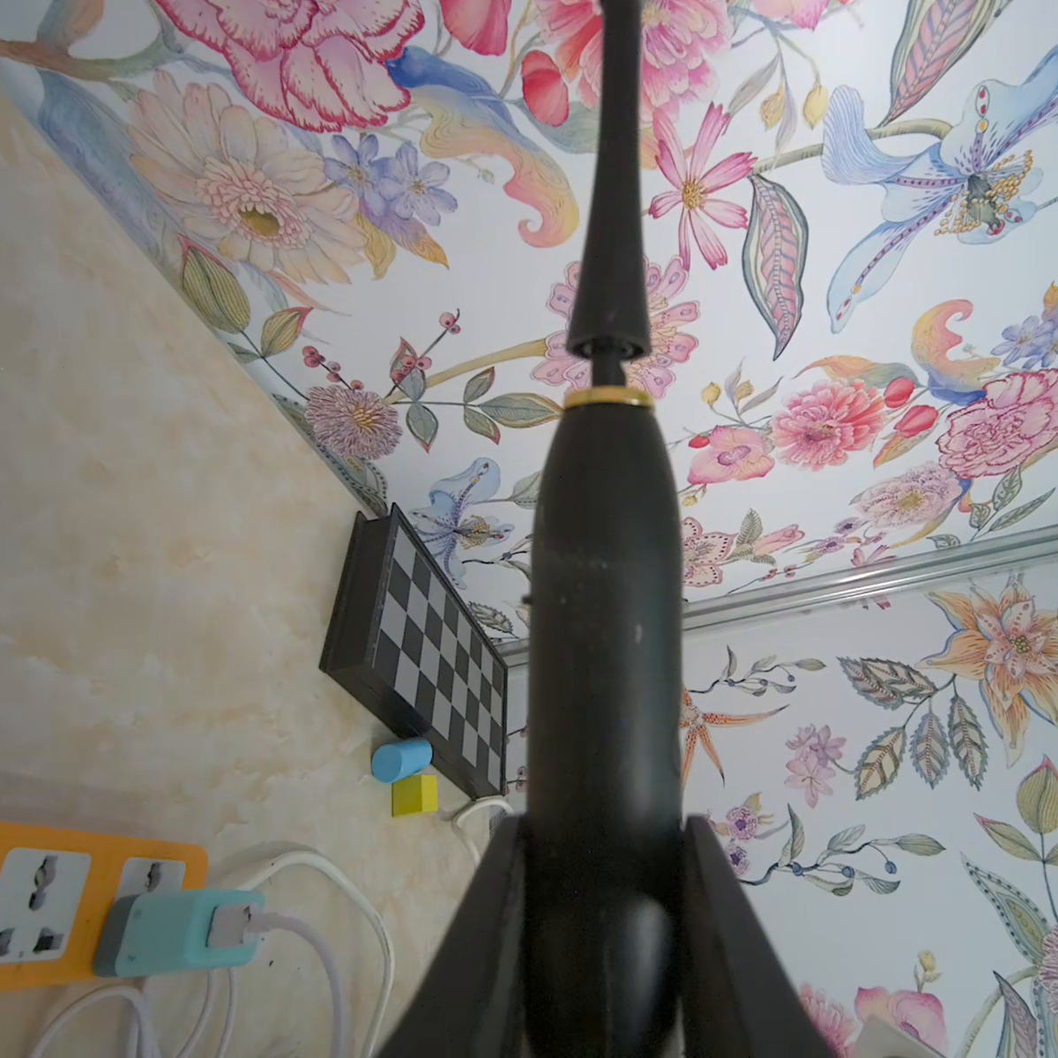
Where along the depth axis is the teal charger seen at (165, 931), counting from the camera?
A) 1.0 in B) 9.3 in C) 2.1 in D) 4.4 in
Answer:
B
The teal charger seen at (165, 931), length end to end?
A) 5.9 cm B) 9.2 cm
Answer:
A
